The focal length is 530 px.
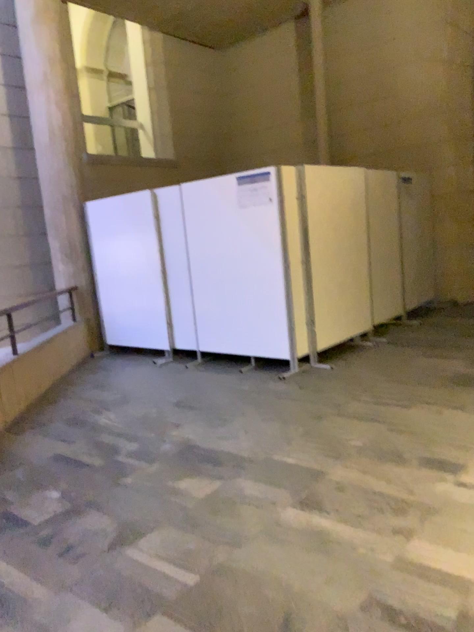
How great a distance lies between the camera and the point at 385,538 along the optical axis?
7.54ft

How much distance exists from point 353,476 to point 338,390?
164cm

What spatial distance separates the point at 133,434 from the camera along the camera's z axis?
12.8ft

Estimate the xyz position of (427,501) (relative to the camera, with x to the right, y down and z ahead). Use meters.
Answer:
(0.94, 0.95, 2.59)

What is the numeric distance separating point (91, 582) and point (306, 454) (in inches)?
59.8

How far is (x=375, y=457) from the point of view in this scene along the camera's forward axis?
10.3 ft

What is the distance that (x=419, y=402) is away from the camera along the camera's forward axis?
402 cm

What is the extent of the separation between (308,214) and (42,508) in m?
3.33

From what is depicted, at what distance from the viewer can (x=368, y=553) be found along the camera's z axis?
2203 mm

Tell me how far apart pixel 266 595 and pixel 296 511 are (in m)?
0.63

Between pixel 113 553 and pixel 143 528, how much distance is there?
0.22 metres

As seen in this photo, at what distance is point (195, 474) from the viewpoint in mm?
3146

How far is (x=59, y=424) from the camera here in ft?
14.0

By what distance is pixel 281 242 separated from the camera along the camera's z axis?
4832mm

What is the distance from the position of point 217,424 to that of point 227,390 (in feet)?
2.81

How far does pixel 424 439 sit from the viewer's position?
131 inches

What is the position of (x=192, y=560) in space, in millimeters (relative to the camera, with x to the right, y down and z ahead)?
(-188, 1089, 2283)

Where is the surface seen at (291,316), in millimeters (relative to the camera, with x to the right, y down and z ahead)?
(518, 65, 4926)
